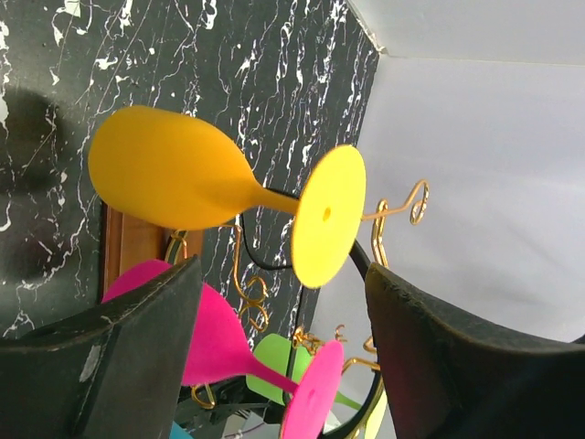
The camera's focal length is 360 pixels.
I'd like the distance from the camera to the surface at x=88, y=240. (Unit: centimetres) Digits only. 35.3
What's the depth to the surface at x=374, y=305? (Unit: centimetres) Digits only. 13.1
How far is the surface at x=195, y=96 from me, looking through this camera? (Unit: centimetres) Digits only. 42.1
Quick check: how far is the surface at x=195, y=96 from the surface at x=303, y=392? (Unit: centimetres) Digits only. 35.0
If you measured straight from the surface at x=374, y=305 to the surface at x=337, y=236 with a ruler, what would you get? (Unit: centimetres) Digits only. 7.5
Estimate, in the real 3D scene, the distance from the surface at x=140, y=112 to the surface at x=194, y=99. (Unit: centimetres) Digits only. 19.8
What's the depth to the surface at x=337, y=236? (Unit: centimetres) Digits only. 20.2
